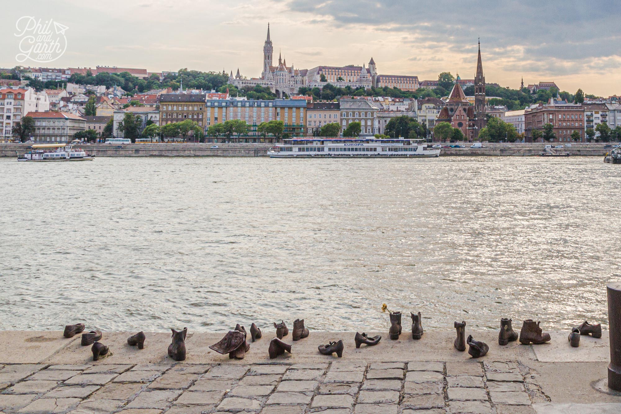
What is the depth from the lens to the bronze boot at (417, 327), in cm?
537.5
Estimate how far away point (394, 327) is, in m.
5.371
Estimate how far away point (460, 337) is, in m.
5.008
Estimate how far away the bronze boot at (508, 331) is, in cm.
513.3
